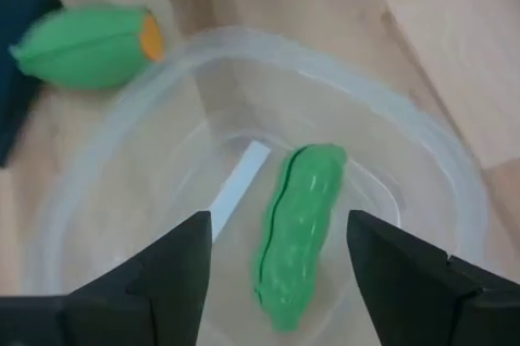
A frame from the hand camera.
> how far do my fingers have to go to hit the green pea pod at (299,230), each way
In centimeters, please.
1.3 to the right, 2.7 down, 4.0 forward
